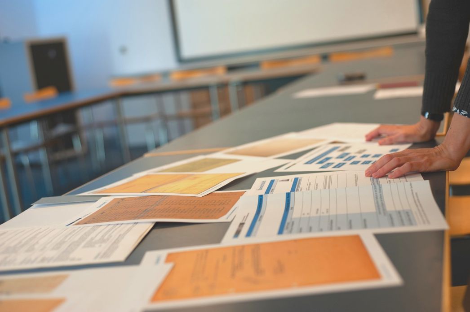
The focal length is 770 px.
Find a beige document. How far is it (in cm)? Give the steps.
Position in the image: (161, 209)
Opposite edges: (72, 220), (235, 203)
Apparent size = √((235 - 72)² + (220 - 203)²) = 164 px
Real size ≈ 23.9 cm
Depth = focal length × real size / apparent size = 770 × 23.9 / 164 = 112.2 cm
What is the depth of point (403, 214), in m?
0.98
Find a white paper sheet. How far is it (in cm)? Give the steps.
Position in the image: (293, 291)
Opposite edges: (142, 261), (396, 270)
Apparent size = √((396 - 142)² + (270 - 261)²) = 254 px
Real size ≈ 27.6 cm
Depth = focal length × real size / apparent size = 770 × 27.6 / 254 = 83.7 cm
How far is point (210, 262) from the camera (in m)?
0.91
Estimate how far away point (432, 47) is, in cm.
139.0
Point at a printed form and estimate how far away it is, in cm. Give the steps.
Position in the image: (339, 210)
Opposite edges: (232, 222), (436, 205)
Apparent size = √((436 - 232)² + (222 - 205)²) = 205 px
Real size ≈ 27.3 cm
Depth = focal length × real size / apparent size = 770 × 27.3 / 205 = 102.5 cm
